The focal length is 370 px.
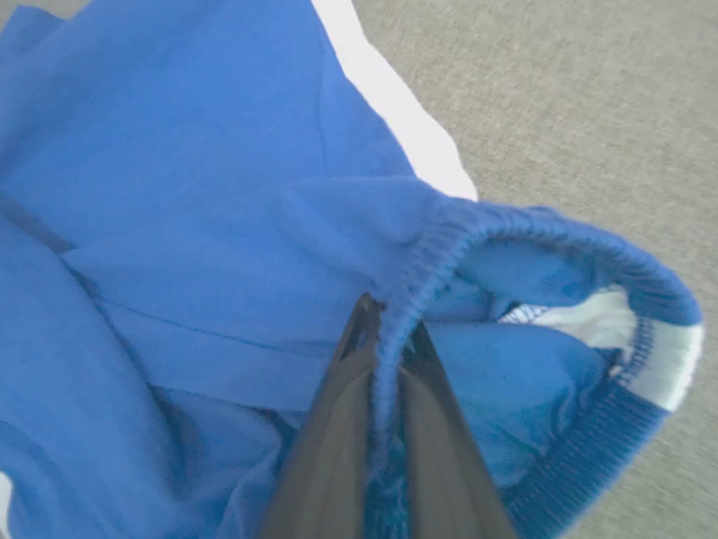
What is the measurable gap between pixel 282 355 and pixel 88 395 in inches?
2.33

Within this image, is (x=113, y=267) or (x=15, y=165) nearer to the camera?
(x=113, y=267)

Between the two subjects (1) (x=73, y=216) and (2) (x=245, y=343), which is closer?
(2) (x=245, y=343)

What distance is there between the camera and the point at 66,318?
0.121m

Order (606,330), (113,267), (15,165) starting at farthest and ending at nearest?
1. (15,165)
2. (113,267)
3. (606,330)

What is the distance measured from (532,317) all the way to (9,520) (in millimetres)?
185

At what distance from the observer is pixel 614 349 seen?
10.6 cm

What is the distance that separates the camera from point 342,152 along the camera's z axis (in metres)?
0.137

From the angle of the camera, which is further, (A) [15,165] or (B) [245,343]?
(A) [15,165]

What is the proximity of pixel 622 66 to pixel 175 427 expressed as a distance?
207 mm

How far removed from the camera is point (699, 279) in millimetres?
118

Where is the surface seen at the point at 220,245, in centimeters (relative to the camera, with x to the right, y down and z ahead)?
(-4.5, -0.8, 12.5)

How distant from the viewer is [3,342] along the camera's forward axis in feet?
0.384

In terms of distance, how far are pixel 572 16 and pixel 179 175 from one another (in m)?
0.168

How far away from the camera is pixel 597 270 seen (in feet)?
0.325

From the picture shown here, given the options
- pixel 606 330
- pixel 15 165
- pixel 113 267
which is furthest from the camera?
pixel 15 165

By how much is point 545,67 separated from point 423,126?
0.054 m

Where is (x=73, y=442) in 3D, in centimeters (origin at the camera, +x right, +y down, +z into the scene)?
(-8.7, 5.2, 11.4)

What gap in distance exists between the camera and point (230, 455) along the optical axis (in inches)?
4.61

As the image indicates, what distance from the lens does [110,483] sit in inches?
4.37

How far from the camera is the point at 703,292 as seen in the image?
117 millimetres

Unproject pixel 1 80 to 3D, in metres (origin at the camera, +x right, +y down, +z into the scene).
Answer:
(-0.140, -0.074, 0.143)
